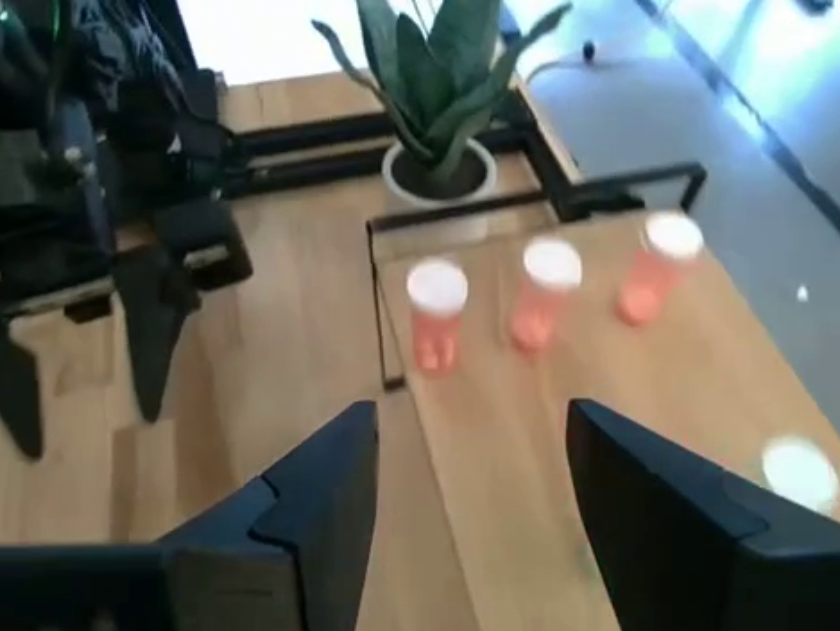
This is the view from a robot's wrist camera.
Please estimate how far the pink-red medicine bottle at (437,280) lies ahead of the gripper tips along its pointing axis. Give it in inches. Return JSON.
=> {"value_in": 5.7}
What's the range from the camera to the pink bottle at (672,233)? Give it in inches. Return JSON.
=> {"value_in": 10.6}
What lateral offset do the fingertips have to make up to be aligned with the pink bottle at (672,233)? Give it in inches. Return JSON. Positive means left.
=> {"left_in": -4.0}
